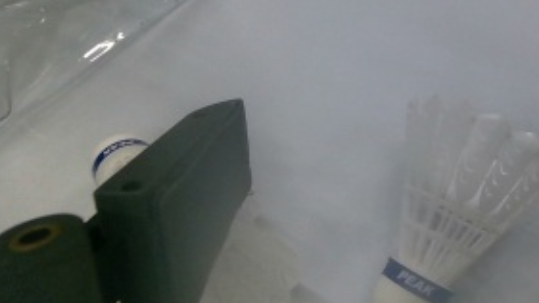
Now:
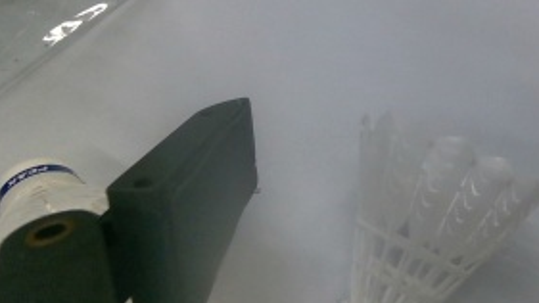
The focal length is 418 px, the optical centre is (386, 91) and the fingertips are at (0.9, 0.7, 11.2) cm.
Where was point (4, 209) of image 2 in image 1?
[103, 174]
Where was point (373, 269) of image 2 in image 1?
[420, 226]
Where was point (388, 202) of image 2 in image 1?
[435, 170]
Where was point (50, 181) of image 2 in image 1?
[139, 151]
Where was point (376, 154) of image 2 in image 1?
[424, 130]
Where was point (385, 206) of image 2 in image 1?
[431, 173]
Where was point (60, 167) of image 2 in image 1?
[142, 142]
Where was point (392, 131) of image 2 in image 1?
[439, 110]
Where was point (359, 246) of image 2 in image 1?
[408, 209]
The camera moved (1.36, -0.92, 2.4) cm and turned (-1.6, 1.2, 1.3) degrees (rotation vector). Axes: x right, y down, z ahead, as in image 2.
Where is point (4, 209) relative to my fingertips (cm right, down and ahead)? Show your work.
Same point in image 1: (103, 174)
Lens distortion: small
Corrected for the turn = (103, 174) rotated by (1.6, -1.2, -1.3) degrees = (93, 170)
Disparity in x = 93 - 4 = 89 px
Pixels from centre = 93 - 386 = -293 px
Depth = (focal length * move right - pixels from centre * move ahead) / disparity = (418 * 1.36 - (-293) * 2.4) / 89 = (568.48 - (-703.2)) / 89 = 1271.68 / 89 = 14.3 cm
Right of the camera = (x - centre x) * depth / focal length = (4 - 386) * 14.3 / 418 = -13.1 cm
Down from the camera = (y - centre y) * depth / focal length = (209 - 91) * 14.3 / 418 = 4.0 cm
Offset = (right, down, depth) - fingertips = (-13.1, 4.0, 14.3) - (0.9, 0.7, 11.2) = (-14.0, 3.3, 3.1) cm
Between the fingers? no
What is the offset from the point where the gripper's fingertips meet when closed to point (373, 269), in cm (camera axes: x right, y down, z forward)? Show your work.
Same point in image 1: (420, 226)
Lens distortion: small
Corrected for the turn = (420, 226) rotated by (1.6, -1.2, -1.3) degrees = (414, 212)
Disparity in y = 212 - 269 = -57 px
Pixels from centre = 212 - 91 = 121 px
Depth = (focal length * move down - pixels from centre * move ahead) / disparity = (418 * (-0.92) - 121 * 2.4) / (-57) = (-384.56 - 290.4) / (-57) = -674.96 / (-57) = 11.8 cm
Right of the camera = (x - centre x) * depth / focal length = (373 - 386) * 11.8 / 418 = -0.4 cm
Down from the camera = (y - centre y) * depth / focal length = (269 - 91) * 11.8 / 418 = 5.0 cm
Offset = (right, down, depth) - fingertips = (-0.4, 5.0, 11.8) - (0.9, 0.7, 11.2) = (-1.3, 4.3, 0.6) cm
Between the fingers? no
